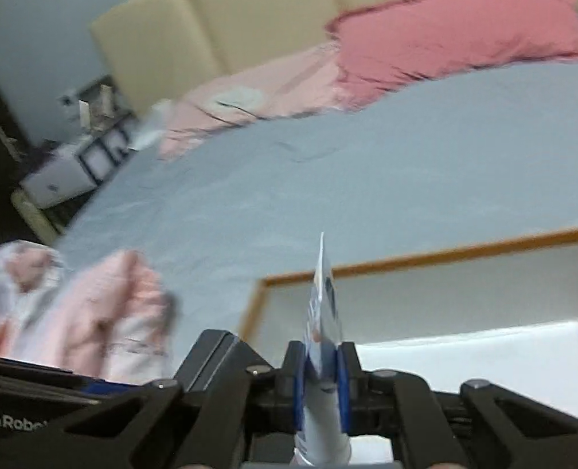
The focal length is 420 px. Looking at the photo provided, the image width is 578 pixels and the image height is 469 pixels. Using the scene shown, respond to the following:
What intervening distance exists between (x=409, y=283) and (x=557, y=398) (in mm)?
162

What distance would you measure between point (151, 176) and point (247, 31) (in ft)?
1.73

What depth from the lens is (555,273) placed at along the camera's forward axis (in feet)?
0.95

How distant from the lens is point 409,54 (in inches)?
36.75

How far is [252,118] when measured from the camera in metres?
1.10

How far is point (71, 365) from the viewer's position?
0.42 meters

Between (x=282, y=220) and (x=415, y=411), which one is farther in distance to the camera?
(x=282, y=220)

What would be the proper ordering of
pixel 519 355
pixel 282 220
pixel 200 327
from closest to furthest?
pixel 519 355 < pixel 200 327 < pixel 282 220

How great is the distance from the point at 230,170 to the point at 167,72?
66.7 cm

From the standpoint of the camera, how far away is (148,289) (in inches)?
22.04

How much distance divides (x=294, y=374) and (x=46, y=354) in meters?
0.42

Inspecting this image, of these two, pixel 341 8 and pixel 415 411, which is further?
pixel 341 8

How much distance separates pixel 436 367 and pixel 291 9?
1.11m

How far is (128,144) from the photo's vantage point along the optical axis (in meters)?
1.52

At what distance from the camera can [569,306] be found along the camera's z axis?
30.7 cm

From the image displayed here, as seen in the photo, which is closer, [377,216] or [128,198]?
[377,216]

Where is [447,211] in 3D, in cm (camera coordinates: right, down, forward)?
(20.5, -3.1, 53.5)

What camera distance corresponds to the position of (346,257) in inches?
21.53

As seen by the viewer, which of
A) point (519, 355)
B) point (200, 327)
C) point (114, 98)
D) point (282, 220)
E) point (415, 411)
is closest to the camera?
point (415, 411)

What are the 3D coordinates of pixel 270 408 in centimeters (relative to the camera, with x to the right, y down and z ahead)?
(-0.4, 3.8, 8.8)

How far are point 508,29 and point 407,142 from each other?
1.482 ft

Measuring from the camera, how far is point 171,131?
1.21 meters

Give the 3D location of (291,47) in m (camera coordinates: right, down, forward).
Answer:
(-0.001, -0.562, 1.207)
